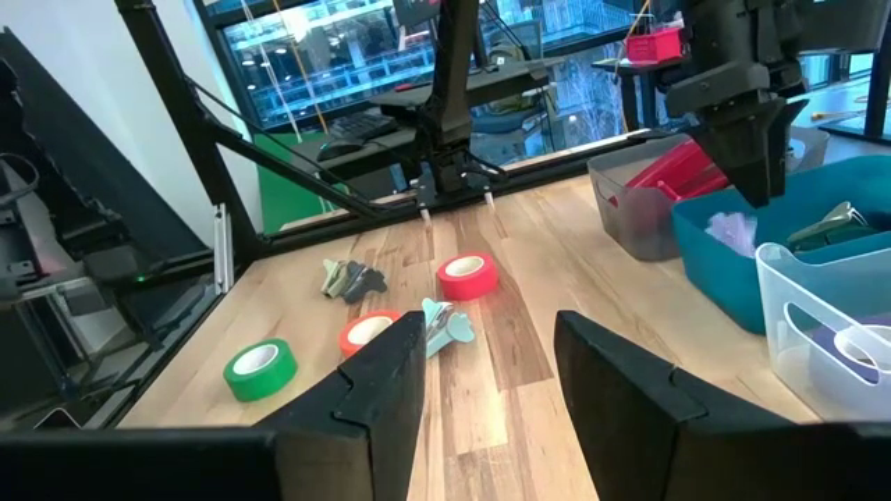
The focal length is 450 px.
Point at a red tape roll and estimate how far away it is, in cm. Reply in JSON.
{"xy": [468, 272], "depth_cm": 49.1}
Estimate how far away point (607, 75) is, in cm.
350.2
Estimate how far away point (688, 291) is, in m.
0.39
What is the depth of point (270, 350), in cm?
43.3
